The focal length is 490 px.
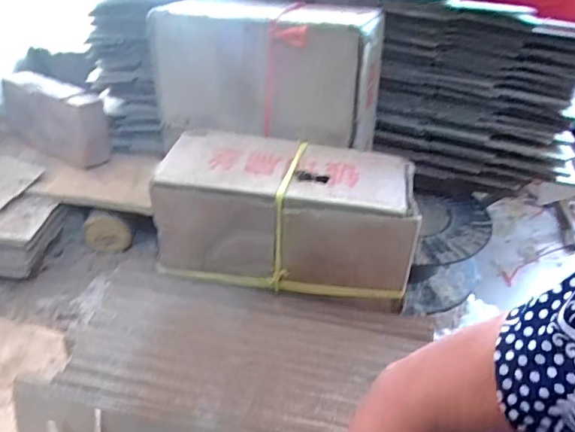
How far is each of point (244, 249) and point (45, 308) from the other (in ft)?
1.211

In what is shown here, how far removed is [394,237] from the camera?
0.492 meters

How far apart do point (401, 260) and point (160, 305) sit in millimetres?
268

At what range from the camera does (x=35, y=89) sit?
2.847ft

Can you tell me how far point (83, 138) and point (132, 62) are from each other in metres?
0.159

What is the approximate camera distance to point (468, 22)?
2.420 ft

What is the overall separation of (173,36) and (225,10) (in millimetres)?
81

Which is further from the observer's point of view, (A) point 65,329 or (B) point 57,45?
(B) point 57,45

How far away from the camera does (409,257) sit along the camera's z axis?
1.658 ft

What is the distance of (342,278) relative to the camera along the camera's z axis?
53.7 centimetres

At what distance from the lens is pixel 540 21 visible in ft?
2.832

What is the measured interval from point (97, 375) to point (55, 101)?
55.0cm

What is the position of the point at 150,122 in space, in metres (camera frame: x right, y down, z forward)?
(-0.252, -0.172, 0.897)

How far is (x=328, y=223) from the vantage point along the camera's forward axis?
0.488 m

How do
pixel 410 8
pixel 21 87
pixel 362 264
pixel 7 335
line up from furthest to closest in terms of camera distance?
pixel 21 87 → pixel 410 8 → pixel 7 335 → pixel 362 264

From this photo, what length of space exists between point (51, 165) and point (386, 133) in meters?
0.576

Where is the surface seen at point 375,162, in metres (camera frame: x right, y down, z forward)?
(0.100, -0.061, 0.552)

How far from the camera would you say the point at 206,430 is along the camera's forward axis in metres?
0.437

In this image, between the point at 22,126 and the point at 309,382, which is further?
the point at 22,126

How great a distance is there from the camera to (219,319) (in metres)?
0.524

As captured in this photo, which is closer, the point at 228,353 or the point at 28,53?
the point at 228,353

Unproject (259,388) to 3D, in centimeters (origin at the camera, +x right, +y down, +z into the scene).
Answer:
(-2.7, 16.5, 46.6)

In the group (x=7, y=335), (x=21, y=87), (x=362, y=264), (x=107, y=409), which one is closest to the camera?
(x=107, y=409)
